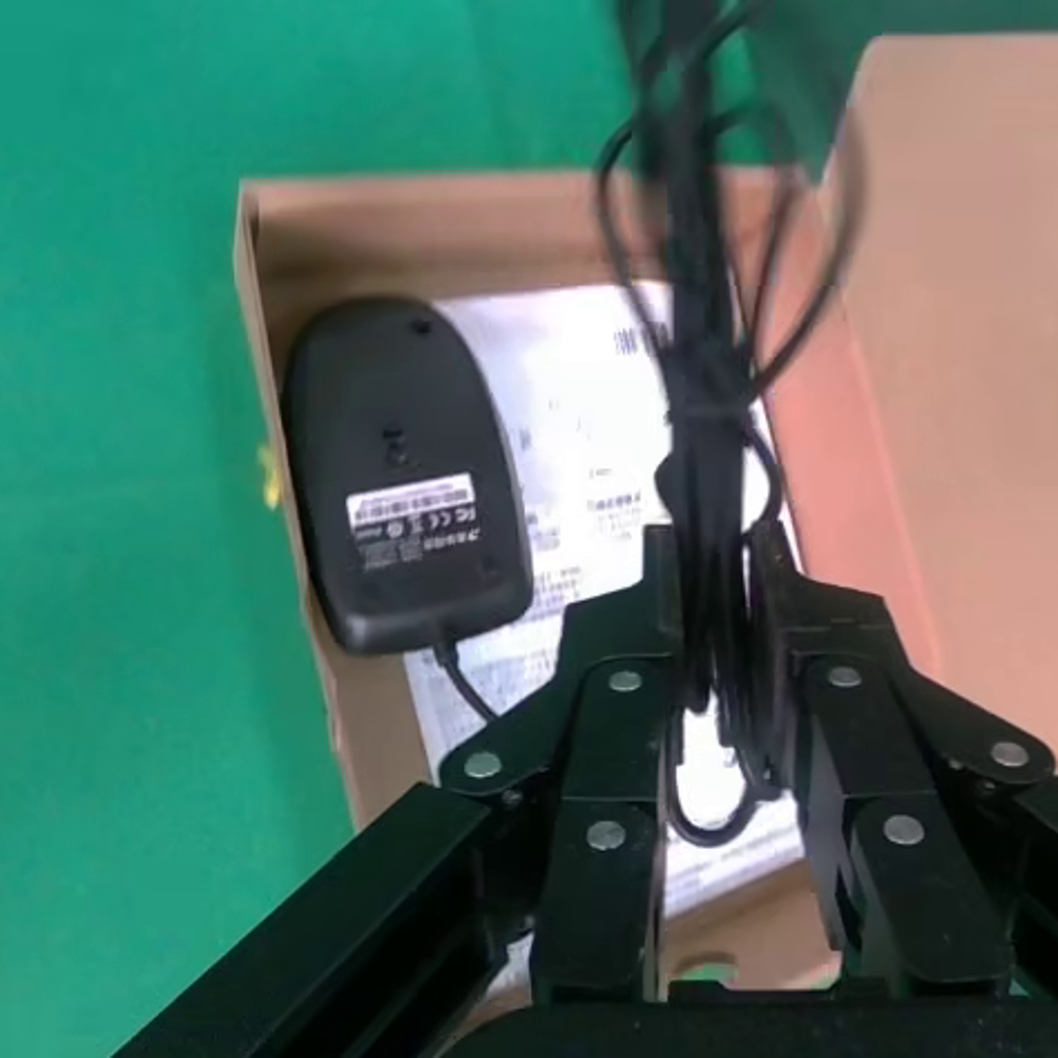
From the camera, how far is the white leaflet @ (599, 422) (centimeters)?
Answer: 33.3 centimeters
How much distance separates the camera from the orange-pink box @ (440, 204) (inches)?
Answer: 10.9 inches
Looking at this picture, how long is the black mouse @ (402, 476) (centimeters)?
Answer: 10.0 centimeters
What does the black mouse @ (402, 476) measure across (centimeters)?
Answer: 5.9 centimeters
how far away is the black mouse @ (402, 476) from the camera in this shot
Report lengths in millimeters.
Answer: 265 millimeters
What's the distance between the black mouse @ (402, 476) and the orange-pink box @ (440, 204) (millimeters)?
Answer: 80 millimeters
